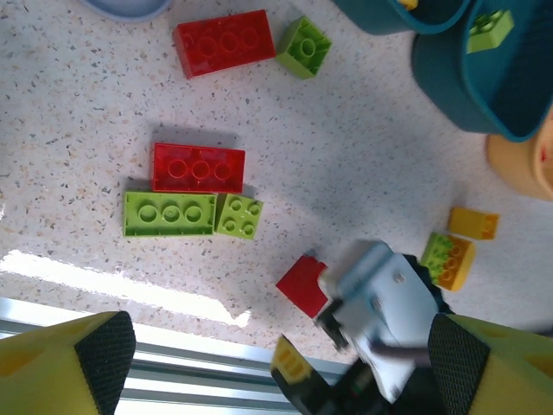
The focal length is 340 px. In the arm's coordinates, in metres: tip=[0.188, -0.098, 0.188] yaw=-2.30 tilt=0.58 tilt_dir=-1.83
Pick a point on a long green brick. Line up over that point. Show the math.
Long green brick: pixel (168, 213)
Where the gripper would land: (161, 211)
Gap right in the image ≈ 0.005 m
Gap up in the image ≈ -0.003 m
Image right, in the arm's axes = (cos(yaw), sin(yaw)) = (cos(-2.30), sin(-2.30)) = (-0.666, -0.746)
Image up, in the arm's axes = (-sin(yaw), cos(yaw)) = (0.746, -0.666)
Move = gap right × image right + gap up × image up = 0.005 × (-0.666, -0.746) + (-0.003) × (0.746, -0.666) = (-0.006, -0.002) m
New position = tip + move = (0.188, -0.098) + (-0.006, -0.002) = (0.182, -0.100) m
Distance to move = √((-0.006)² + (-0.002)²) = 0.006 m
Lined up before moving (within 0.02 m)? 0.006 < 0.02, so yes
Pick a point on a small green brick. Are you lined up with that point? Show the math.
Small green brick: pixel (239, 215)
Where the gripper would land: (161, 211)
Gap right in the image ≈ 0.056 m
Gap up in the image ≈ -0.009 m
Image right, in the arm's axes = (cos(yaw), sin(yaw)) = (cos(-2.30), sin(-2.30)) = (-0.666, -0.746)
Image up, in the arm's axes = (-sin(yaw), cos(yaw)) = (0.746, -0.666)
Move = gap right × image right + gap up × image up = 0.056 × (-0.666, -0.746) + (-0.009) × (0.746, -0.666) = (-0.044, -0.036) m
New position = tip + move = (0.188, -0.098) + (-0.044, -0.036) = (0.144, -0.134) m
Distance to move = √((-0.044)² + (-0.036)²) = 0.057 m
Lined up (within 0.02 m)? 0.057 ≥ 0.02, so no
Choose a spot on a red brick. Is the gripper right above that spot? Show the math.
Red brick: pixel (199, 167)
Where the gripper would land: (161, 211)
Gap right in the image ≈ 0.026 m
Gap up in the image ≈ 0.030 m
Image right, in the arm's axes = (cos(yaw), sin(yaw)) = (cos(-2.30), sin(-2.30)) = (-0.666, -0.746)
Image up, in the arm's axes = (-sin(yaw), cos(yaw)) = (0.746, -0.666)
Move = gap right × image right + gap up × image up = 0.026 × (-0.666, -0.746) + 0.030 × (0.746, -0.666) = (0.005, -0.039) m
New position = tip + move = (0.188, -0.098) + (0.005, -0.039) = (0.193, -0.137) m
Distance to move = √(0.005² + (-0.039)²) = 0.039 m
Lined up (within 0.02 m)? 0.039 ≥ 0.02, so no
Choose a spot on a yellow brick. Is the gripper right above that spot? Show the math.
Yellow brick: pixel (472, 223)
Where the gripper would land: (161, 211)
Gap right in the image ≈ 0.338 m
Gap up in the image ≈ -0.049 m
Image right, in the arm's axes = (cos(yaw), sin(yaw)) = (cos(-2.30), sin(-2.30)) = (-0.666, -0.746)
Image up, in the arm's axes = (-sin(yaw), cos(yaw)) = (0.746, -0.666)
Move = gap right × image right + gap up × image up = 0.338 × (-0.666, -0.746) + (-0.049) × (0.746, -0.666) = (-0.262, -0.220) m
New position = tip + move = (0.188, -0.098) + (-0.262, -0.220) = (-0.074, -0.318) m
Distance to move = √((-0.262)² + (-0.220)²) = 0.342 m
Lined up (within 0.02 m)? 0.342 ≥ 0.02, so no
